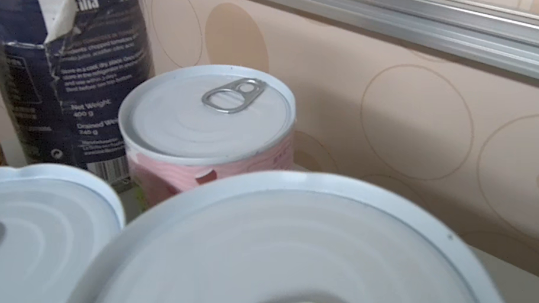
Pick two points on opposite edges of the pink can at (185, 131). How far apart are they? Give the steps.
Actual span ~ 7.2 cm
Edge pixels: (126, 147), (294, 103)
Span in pixels = sqrt((294 - 126)**2 + (147 - 103)**2) = 174 px
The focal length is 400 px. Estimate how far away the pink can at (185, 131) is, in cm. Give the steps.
Depth = focal length * actual span / span in pixels = 400 * 7.2 / 174 = 16.6 cm
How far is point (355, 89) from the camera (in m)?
0.38
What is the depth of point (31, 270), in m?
0.10
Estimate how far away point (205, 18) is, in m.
0.48
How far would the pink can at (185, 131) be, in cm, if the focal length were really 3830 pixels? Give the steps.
Depth = focal length * actual span / span in pixels = 3830 * 7.2 / 174 = 158.5 cm
